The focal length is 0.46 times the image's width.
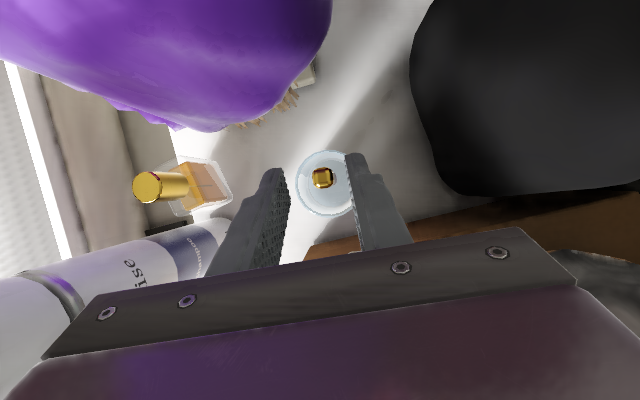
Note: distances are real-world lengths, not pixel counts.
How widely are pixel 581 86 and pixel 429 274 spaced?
0.12m

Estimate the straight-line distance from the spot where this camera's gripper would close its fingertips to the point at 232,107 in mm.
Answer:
77

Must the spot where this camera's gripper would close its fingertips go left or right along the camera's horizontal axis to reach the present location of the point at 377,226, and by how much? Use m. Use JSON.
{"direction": "right", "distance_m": 0.021}

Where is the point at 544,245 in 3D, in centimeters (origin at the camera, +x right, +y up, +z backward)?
(17.3, -3.5, -23.6)

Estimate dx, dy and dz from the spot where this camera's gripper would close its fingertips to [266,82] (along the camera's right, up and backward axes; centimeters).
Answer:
(-3.4, 6.6, -1.8)

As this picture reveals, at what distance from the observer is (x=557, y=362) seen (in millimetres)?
43

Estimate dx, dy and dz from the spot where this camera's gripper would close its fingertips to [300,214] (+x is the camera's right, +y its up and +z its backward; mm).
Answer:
(-20, -29, -166)

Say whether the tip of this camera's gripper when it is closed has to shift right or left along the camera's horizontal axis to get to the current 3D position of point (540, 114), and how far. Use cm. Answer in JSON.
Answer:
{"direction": "right", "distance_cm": 11.1}

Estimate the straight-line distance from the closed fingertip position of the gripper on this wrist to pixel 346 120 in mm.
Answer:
176

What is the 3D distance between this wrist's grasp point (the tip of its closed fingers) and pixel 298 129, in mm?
175

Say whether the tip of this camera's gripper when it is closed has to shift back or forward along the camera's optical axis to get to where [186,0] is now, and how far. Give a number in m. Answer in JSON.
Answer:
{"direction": "back", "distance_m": 0.074}

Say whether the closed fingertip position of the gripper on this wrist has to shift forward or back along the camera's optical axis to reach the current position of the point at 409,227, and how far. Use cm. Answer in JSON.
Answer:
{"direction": "forward", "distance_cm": 12.5}

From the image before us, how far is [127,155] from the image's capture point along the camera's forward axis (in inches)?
21.18

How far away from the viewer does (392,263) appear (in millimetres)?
70

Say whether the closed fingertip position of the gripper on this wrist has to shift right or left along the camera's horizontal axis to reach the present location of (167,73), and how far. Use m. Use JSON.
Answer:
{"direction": "left", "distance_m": 0.071}

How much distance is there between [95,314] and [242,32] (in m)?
0.13

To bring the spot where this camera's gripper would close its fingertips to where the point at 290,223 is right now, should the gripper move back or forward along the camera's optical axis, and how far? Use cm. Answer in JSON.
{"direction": "forward", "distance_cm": 16.8}

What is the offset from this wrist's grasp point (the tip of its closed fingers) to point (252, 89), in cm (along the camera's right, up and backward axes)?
(-4.2, 6.0, -1.4)

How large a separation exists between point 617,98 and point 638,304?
0.311ft

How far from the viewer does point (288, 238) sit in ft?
1.16
